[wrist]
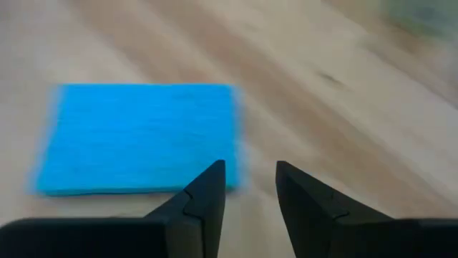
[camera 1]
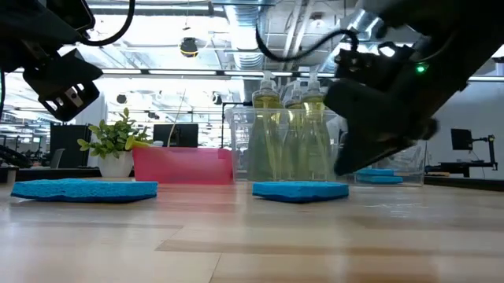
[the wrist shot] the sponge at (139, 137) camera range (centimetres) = 13.3
